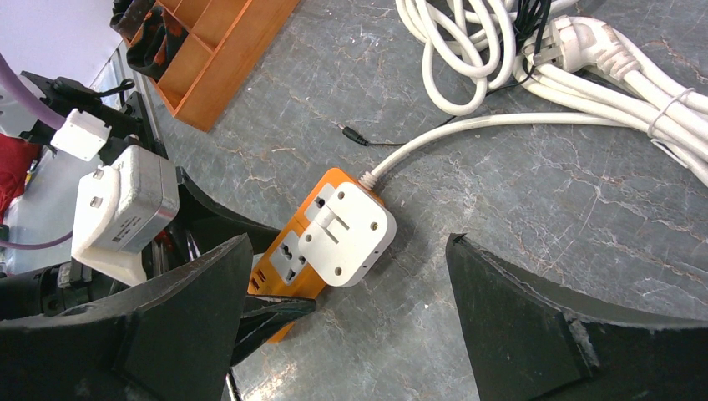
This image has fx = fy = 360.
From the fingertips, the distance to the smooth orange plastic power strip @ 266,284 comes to 7in.
